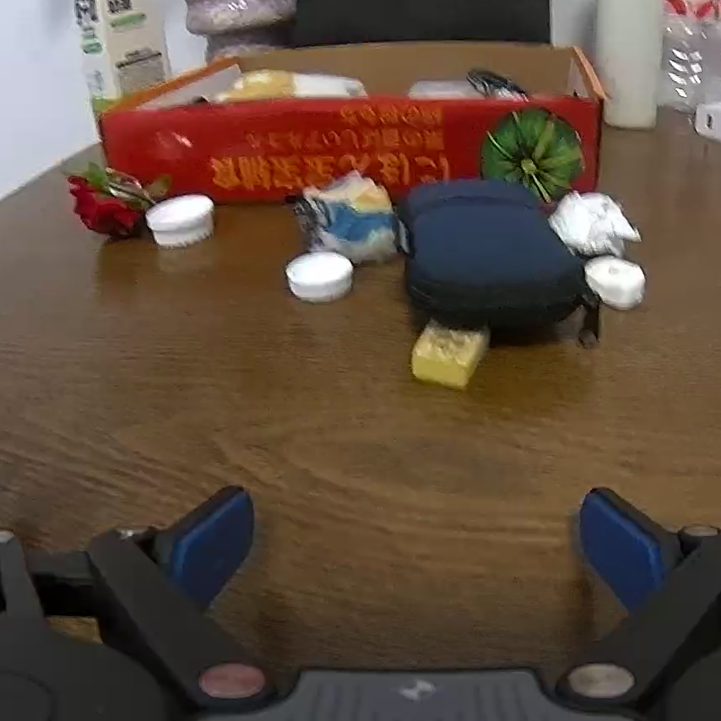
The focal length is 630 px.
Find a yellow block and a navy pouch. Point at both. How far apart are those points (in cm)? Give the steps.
Yellow block: at (448, 356), depth ≈ 22.5 cm
Navy pouch: at (489, 254), depth ≈ 23.2 cm
Gap in the image plane ≈ 4.1 cm
Depth gap = 23.2 - 22.5 = 0.7 cm
Total distance = √(gap in the image plane² + depth gap²) = √(4.1² + 0.7²) = 4.2 cm
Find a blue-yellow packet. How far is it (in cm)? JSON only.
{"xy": [351, 220], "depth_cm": 31.3}
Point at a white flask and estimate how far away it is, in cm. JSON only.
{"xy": [626, 0], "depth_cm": 45.7}
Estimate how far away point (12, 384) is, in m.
0.238
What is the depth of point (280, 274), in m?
0.305
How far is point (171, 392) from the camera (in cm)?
23.1
